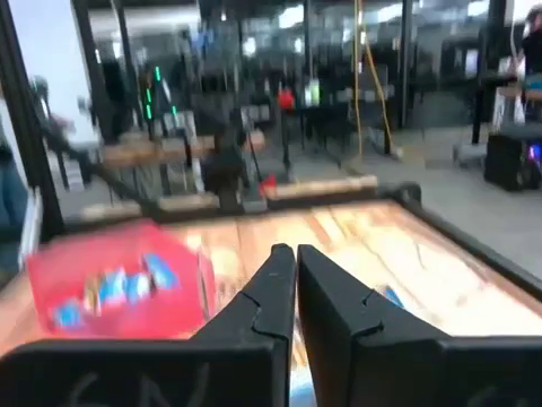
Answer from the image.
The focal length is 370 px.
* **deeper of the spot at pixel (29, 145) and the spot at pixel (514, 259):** the spot at pixel (514, 259)
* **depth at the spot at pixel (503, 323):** 1.4 ft
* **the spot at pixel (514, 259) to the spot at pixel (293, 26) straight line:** 11.2 ft
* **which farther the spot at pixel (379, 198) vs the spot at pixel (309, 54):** the spot at pixel (309, 54)
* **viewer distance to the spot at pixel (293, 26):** 14.2 ft
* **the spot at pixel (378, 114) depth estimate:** 16.0 ft
